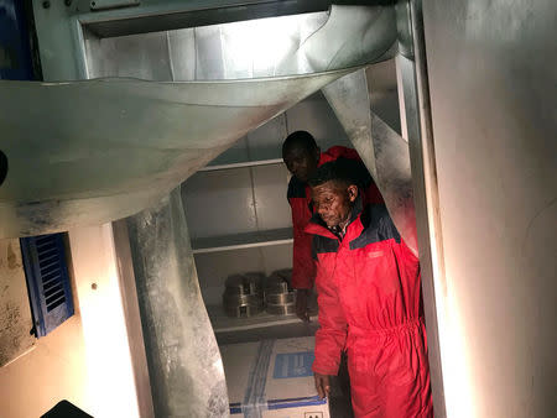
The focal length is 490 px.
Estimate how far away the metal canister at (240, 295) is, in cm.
267.8
